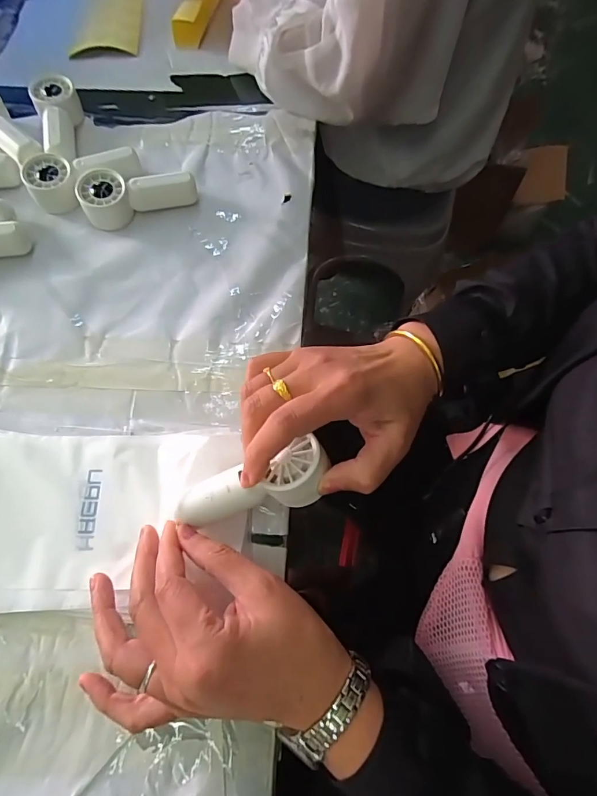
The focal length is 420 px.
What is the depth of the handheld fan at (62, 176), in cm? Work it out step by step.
Edge pixels: (34, 199), (130, 147)
True span ≈ 11.0 cm
Span in pixels = √((130 − 34)² + (199 − 147)²) = 109 px
Depth = focal length × true span ÷ span in pixels = 420 × 11.0 ÷ 109 = 42.4 cm
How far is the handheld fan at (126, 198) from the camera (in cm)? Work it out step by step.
Edge pixels: (75, 195), (198, 195)
True span ≈ 12.1 cm
Span in pixels = 198 − 75 = 123 px
Depth = focal length × true span ÷ span in pixels = 420 × 12.1 ÷ 123 = 41.3 cm
